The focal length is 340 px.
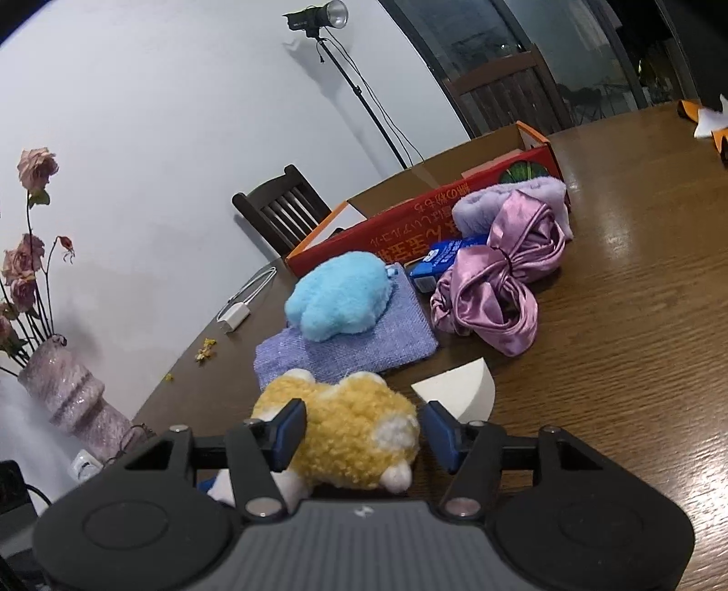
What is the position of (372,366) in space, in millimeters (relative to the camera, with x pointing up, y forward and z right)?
(-26, 237, 5)

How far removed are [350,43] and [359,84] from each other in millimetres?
280

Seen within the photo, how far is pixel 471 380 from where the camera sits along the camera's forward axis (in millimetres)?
162

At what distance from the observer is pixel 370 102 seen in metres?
1.618

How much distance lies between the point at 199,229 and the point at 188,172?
0.199 metres

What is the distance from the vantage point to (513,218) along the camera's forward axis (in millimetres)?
206

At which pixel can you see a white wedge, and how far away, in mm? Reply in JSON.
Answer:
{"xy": [460, 391], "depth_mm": 161}

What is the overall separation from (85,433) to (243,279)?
0.639 metres

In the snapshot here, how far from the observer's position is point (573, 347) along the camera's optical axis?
16.2cm

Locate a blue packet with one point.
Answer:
[442,259]

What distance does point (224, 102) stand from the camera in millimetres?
996

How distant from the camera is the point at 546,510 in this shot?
5.1 centimetres

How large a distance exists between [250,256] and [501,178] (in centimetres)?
87.1

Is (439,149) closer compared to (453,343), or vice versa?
(453,343)

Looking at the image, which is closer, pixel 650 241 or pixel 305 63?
pixel 650 241

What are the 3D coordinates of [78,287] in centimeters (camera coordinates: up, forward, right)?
(9.1, 53.2, -62.1)

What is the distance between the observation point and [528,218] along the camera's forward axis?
0.200 m

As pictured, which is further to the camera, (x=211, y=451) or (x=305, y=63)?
(x=305, y=63)

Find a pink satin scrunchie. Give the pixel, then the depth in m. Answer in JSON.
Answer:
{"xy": [496, 291], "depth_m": 0.189}

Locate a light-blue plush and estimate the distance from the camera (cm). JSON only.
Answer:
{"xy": [341, 296], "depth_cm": 22.9}

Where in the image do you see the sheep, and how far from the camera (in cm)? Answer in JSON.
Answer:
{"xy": [346, 428], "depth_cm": 12.9}

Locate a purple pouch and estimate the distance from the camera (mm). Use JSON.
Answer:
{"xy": [364, 346], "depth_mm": 238}

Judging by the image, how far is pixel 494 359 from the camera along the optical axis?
0.629ft
